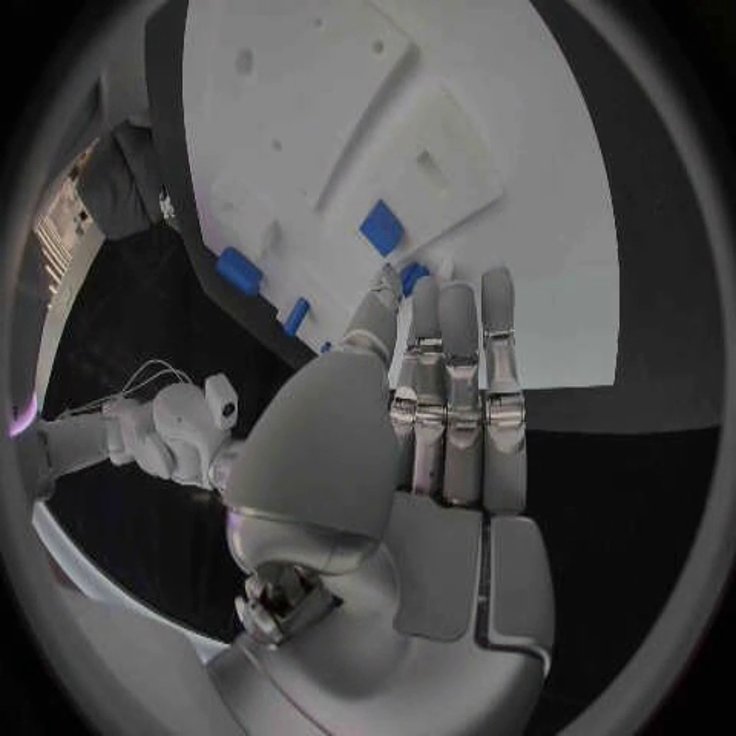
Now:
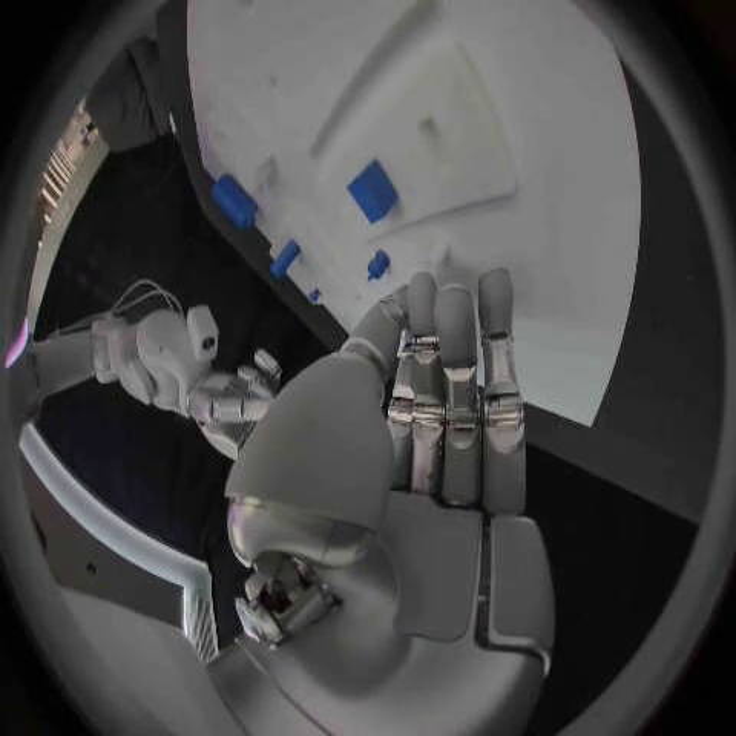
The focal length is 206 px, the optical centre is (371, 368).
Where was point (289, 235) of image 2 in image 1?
[297, 294]
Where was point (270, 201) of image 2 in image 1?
[276, 265]
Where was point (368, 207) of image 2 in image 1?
[380, 243]
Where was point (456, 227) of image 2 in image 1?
[457, 243]
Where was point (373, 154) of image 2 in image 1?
[377, 195]
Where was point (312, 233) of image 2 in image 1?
[320, 287]
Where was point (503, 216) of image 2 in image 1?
[496, 220]
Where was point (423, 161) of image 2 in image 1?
[423, 191]
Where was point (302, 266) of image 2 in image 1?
[312, 322]
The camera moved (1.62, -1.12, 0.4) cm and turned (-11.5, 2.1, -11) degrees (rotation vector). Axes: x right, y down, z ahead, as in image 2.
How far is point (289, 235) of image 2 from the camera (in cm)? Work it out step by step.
Same point in image 1: (297, 294)
Lens distortion: too large to triangulate
Estimated depth: about 20.2 cm
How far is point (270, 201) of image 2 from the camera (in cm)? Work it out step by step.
Same point in image 1: (276, 265)
Lens distortion: too large to triangulate
Estimated depth: about 18.9 cm
